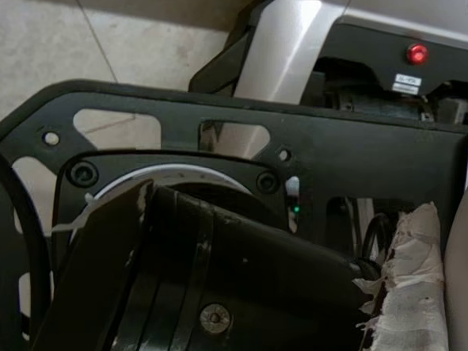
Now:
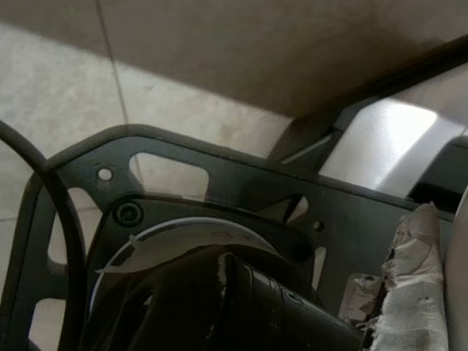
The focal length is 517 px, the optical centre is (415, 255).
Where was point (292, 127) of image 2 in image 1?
[229, 38]
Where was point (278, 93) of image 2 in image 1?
[214, 12]
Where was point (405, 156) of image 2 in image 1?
[304, 37]
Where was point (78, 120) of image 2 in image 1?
[68, 60]
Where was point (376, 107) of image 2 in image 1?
[276, 2]
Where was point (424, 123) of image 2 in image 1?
[313, 9]
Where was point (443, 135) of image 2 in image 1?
[328, 16]
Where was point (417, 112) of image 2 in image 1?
[306, 2]
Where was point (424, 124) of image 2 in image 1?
[313, 10]
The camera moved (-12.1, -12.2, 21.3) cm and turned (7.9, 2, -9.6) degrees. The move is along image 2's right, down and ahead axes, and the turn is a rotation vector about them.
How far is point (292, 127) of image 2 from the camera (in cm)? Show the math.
Same point in image 1: (229, 38)
Lens distortion: small
With the camera's turn undone = (229, 38) rotated by (-7.9, -2, 9.6) degrees = (250, 88)
Shift in x = 250 - 292 = -42 px
Pixels from centre = 250 - 415 = -165 px
Depth = (focal length * move right - pixels from centre * move ahead) / shift = (517 * (-12.1) - (-165) * 21.3) / (-42) = (-6255.7 - (-3514.5)) / (-42) = -2741.2 / (-42) = 65.3 cm
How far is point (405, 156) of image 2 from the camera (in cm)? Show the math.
Same point in image 1: (304, 37)
Lens distortion: small
With the camera's turn undone = (304, 37) rotated by (-7.9, -2, 9.6) degrees = (322, 99)
Shift in x = 322 - 405 = -83 px
Pixels from centre = 322 - 415 = -93 px
Depth = (focal length * move right - pixels from centre * move ahead) / shift = (517 * (-12.1) - (-93) * 21.3) / (-83) = (-6255.7 - (-1980.9)) / (-83) = -4274.8 / (-83) = 51.5 cm
